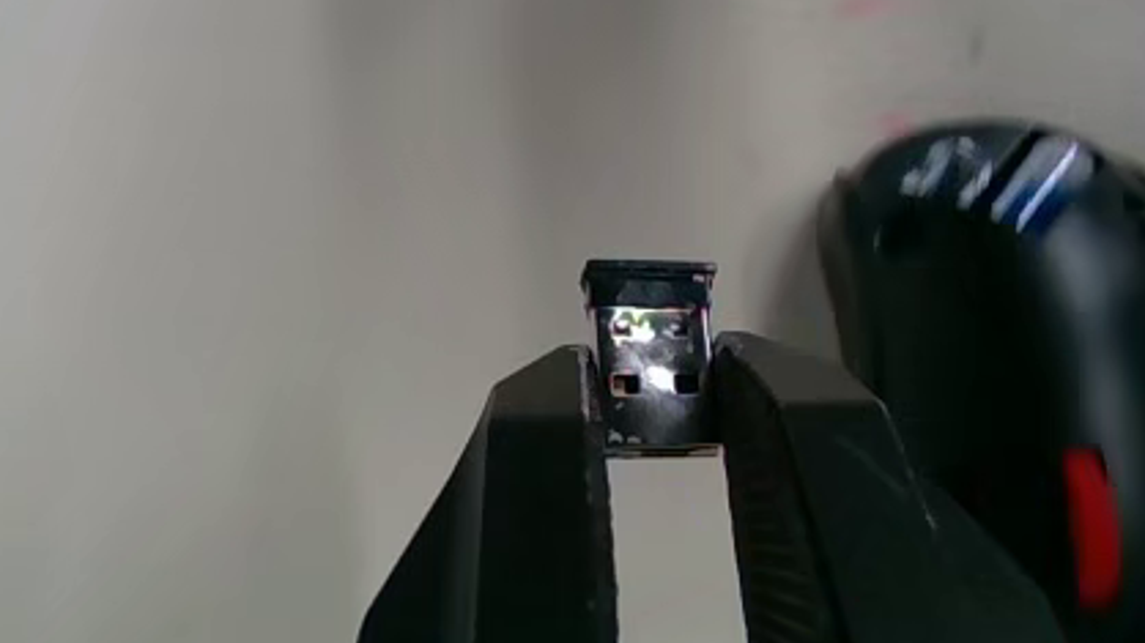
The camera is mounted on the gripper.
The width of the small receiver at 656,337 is 1 cm.
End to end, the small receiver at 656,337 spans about 2 cm.
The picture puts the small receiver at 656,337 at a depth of 10 cm.
